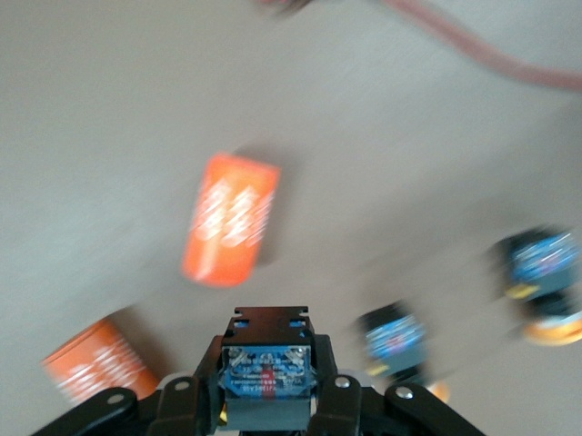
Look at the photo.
- Is the camera more than 9.8 cm away from the small black push-button switch at (265, 386)? Return a boolean.
= true
- Depth reading at pixel (301, 272), in centimeters? Number only.
= 27.4
- I'm checking: pixel (367, 343) further than 22 cm from the camera? Return a boolean.
= true
- Guess how far pixel (403, 265) is from the lens. (Unit: centimeters) Number only.
= 27.2
- How far does pixel (410, 87) lie from the point of view of this shot, in centimeters? Number only.
= 24.9
- Camera-to-pixel (346, 50) range, in centimeters? Number only.
= 24.5
- What's the z-distance of pixel (493, 164) from the camera, in centimeters? Number only.
= 25.8
